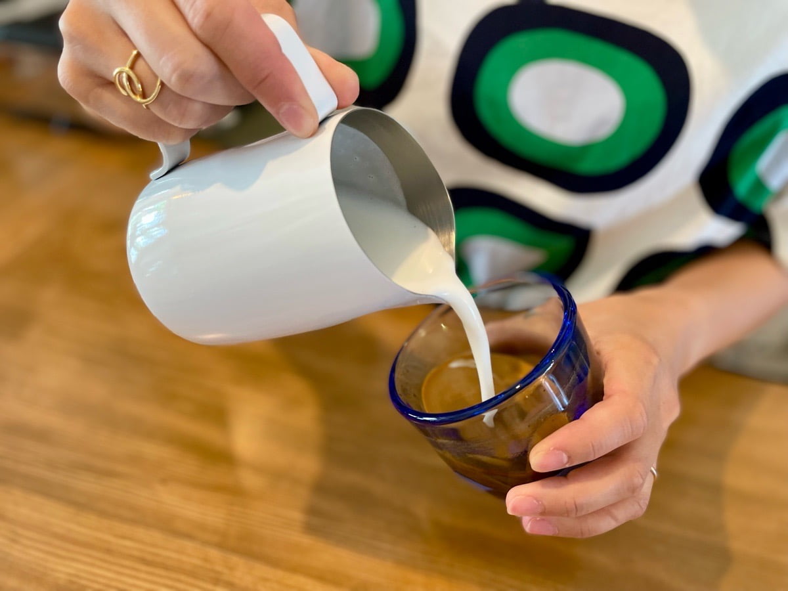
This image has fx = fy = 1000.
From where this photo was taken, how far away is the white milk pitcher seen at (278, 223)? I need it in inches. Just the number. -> 14.0
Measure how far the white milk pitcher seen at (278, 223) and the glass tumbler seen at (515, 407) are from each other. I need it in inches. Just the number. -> 4.3
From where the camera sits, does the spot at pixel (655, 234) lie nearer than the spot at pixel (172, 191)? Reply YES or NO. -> NO.
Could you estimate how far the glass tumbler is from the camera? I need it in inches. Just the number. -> 14.5
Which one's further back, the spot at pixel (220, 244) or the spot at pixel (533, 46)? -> spot at pixel (533, 46)
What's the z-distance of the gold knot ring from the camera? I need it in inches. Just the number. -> 14.7
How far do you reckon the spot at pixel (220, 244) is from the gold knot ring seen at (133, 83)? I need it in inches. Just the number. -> 2.8
